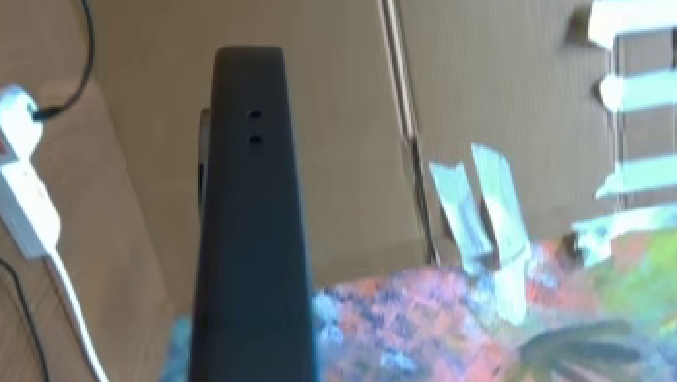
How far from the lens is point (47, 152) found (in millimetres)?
654

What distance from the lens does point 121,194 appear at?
880 mm

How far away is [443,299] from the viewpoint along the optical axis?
3.606 feet

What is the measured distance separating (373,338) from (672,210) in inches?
20.63

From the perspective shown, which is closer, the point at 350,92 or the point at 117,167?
the point at 117,167

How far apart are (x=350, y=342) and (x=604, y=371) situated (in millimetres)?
466

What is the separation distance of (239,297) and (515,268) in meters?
1.069

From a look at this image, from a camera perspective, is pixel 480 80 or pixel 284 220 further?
pixel 480 80

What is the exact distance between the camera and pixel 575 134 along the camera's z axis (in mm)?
1032

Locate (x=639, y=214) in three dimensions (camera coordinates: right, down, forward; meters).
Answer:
(0.479, 0.041, 1.088)

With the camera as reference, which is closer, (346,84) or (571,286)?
(346,84)

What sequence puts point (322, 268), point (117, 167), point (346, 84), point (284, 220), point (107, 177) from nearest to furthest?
point (284, 220)
point (107, 177)
point (117, 167)
point (346, 84)
point (322, 268)

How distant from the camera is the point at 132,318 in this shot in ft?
2.599

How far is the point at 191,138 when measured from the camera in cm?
95.8

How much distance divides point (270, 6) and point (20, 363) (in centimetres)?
61.3

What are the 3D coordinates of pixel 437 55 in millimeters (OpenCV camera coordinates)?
(139, -196, 967)

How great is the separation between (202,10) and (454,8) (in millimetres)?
359

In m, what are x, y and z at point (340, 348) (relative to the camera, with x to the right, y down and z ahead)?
(0.001, 0.279, 1.109)

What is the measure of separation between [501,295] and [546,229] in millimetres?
133

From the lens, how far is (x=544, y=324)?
1138 millimetres

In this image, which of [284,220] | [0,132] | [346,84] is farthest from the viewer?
[346,84]

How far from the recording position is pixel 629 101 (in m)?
1.025

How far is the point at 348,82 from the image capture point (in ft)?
3.161
